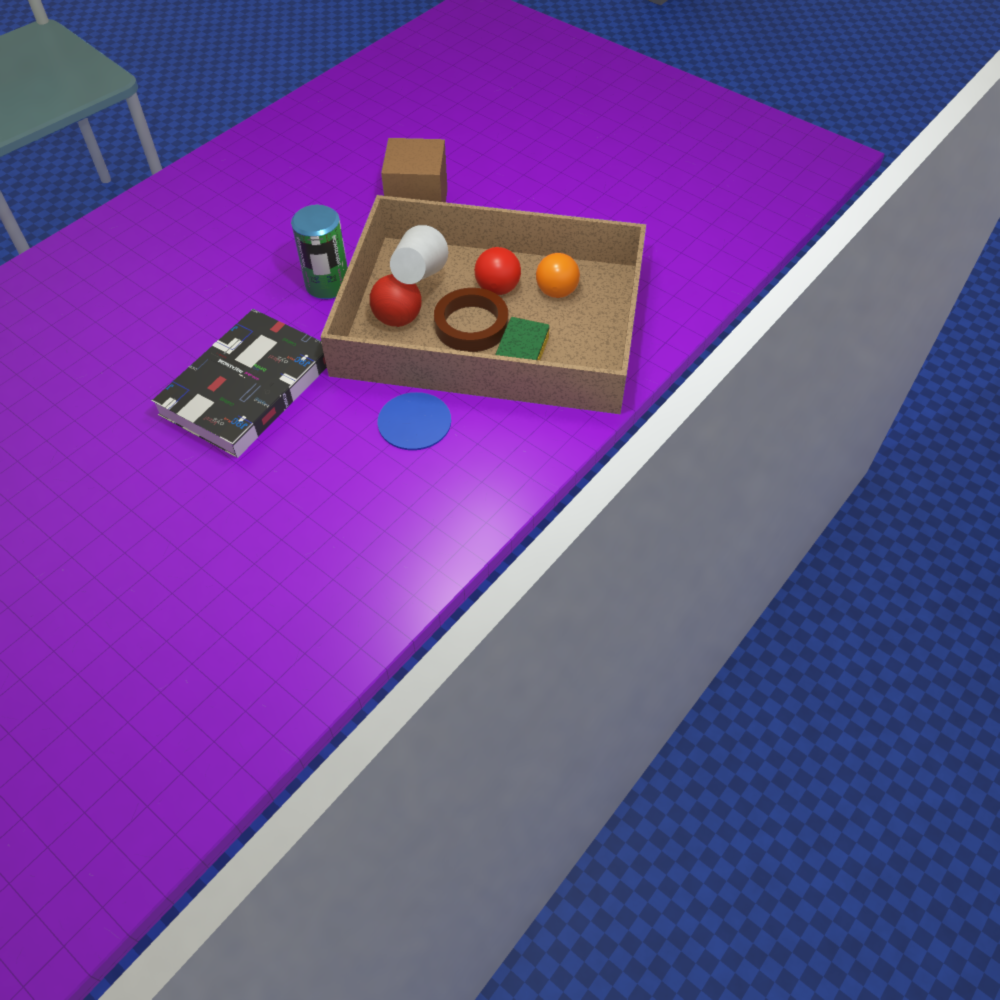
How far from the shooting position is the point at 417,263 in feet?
4.130

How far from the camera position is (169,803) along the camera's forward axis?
3.127 ft

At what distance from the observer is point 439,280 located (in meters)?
1.399

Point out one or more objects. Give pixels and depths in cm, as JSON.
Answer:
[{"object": "box", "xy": [415, 169], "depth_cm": 141.0}]

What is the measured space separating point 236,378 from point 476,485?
357mm

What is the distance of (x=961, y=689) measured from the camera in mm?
1799

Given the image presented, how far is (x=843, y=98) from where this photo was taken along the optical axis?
2.950 m

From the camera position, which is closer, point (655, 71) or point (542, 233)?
point (542, 233)

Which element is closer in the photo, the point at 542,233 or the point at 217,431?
the point at 217,431

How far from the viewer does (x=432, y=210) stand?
1.399 meters

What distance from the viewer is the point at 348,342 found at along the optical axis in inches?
48.41

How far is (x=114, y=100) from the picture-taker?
2172mm

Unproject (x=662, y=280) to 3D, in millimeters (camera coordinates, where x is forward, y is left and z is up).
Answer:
(1403, -242, 326)

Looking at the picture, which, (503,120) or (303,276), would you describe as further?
(503,120)

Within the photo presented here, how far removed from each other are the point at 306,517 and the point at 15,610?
1.127 feet

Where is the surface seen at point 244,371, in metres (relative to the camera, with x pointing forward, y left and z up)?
(1.258, 0.341, 0.171)

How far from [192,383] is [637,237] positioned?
2.167 ft

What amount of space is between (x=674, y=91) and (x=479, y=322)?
26.85 inches
